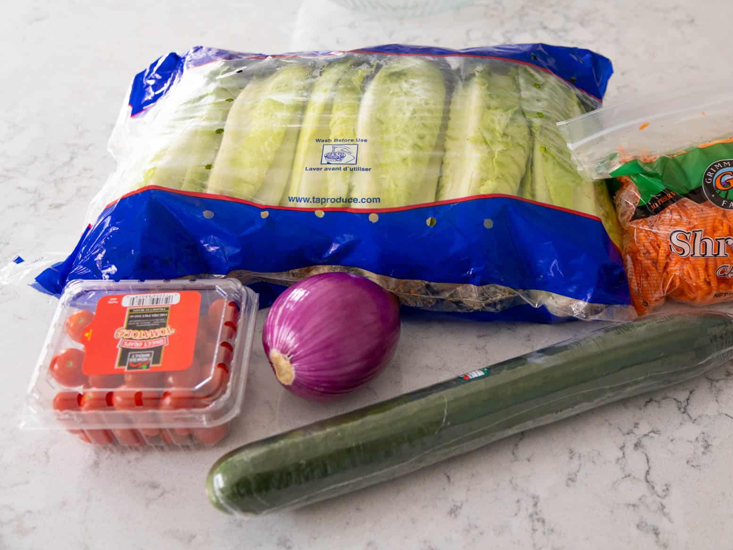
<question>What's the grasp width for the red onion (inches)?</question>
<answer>3.1 inches</answer>
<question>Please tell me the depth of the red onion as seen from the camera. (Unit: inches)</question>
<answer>22.9 inches</answer>
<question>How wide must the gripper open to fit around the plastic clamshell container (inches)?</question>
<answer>5.0 inches</answer>
